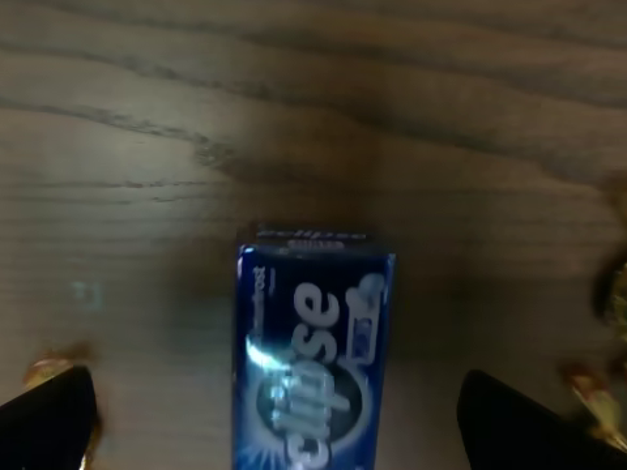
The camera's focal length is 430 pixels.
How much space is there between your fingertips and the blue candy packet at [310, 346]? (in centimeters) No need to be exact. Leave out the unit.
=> 1
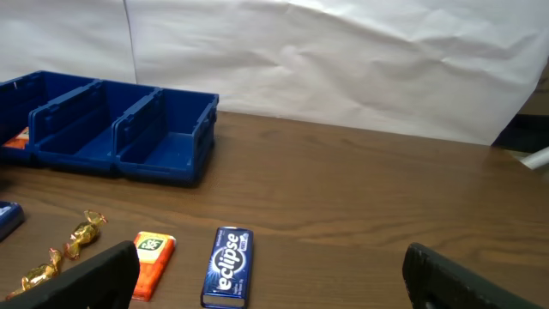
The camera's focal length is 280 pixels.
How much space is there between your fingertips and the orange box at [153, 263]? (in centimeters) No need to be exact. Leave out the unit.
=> 4
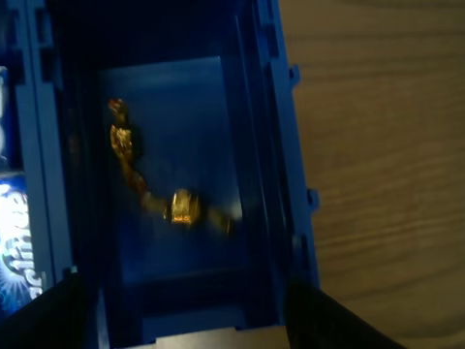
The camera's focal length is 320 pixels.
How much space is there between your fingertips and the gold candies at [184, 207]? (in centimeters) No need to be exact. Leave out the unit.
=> 9
